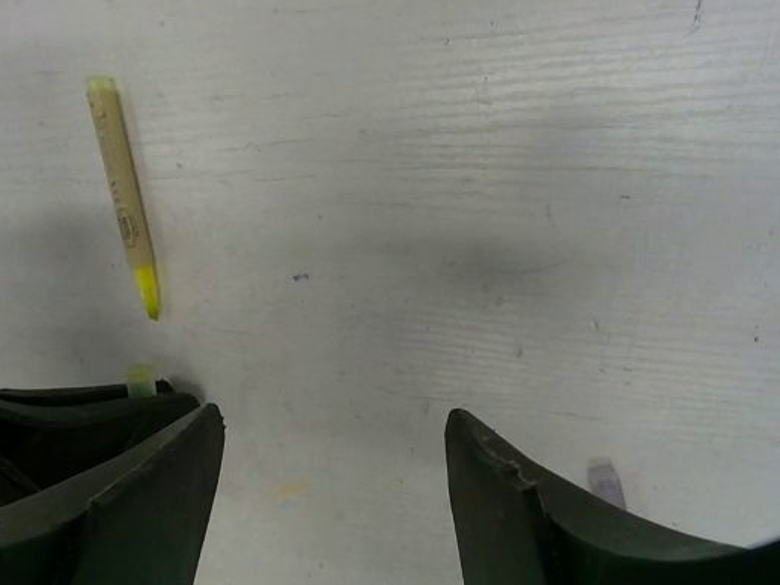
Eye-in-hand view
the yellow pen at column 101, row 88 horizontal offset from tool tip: left by 4 inches
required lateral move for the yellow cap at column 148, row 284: left
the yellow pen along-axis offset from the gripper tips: 6 inches
